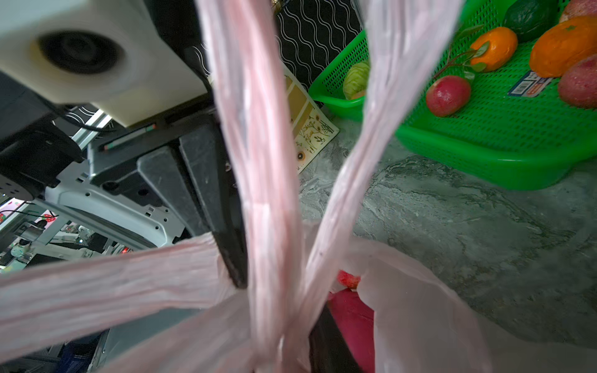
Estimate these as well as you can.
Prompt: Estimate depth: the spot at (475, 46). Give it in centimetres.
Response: Estimated at 35.3 cm.

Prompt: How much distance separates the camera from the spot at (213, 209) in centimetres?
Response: Somewhere near 10.7 cm.

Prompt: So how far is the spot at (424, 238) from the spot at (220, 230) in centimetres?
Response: Just about 29.0 cm.

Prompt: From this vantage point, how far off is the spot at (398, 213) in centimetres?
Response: Estimated at 32.7 cm.

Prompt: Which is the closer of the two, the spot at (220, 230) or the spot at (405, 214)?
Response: the spot at (220, 230)

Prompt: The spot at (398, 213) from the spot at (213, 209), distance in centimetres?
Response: It's about 30.7 cm.

